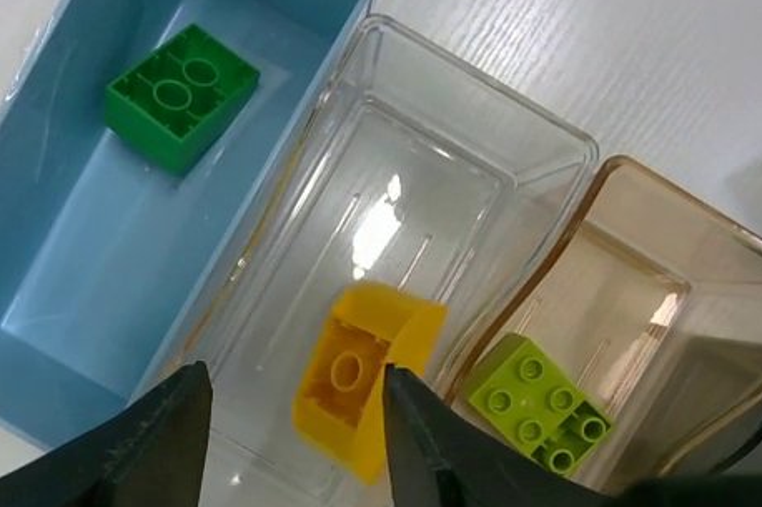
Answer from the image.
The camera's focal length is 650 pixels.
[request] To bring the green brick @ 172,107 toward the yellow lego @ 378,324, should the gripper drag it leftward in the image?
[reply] no
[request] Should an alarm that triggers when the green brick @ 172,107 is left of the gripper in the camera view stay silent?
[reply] no
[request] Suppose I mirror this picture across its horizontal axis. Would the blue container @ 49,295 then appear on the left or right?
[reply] left
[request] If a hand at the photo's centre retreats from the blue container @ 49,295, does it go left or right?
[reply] right
